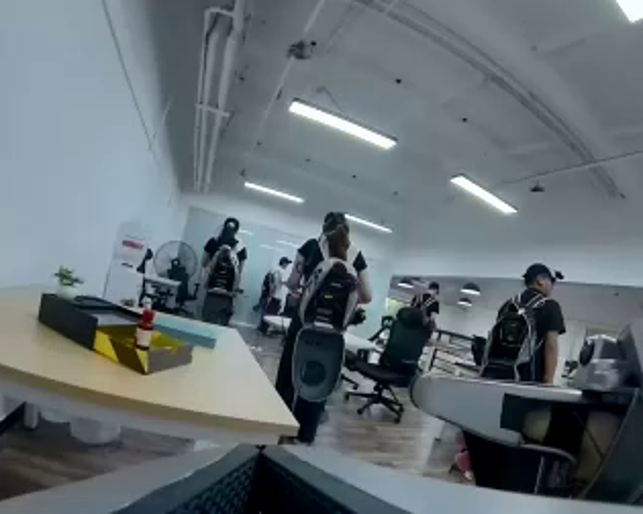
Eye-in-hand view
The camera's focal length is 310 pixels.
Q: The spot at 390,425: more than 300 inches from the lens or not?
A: No
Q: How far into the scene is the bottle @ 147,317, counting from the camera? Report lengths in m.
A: It's roughly 0.697 metres from the lens.
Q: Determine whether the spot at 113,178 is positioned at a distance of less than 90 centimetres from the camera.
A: No
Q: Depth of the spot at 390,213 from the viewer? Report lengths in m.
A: Close to 6.563 metres.
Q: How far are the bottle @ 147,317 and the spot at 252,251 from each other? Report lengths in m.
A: ~5.217 metres
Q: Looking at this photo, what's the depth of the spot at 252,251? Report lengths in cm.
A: The depth is 583.1 centimetres.
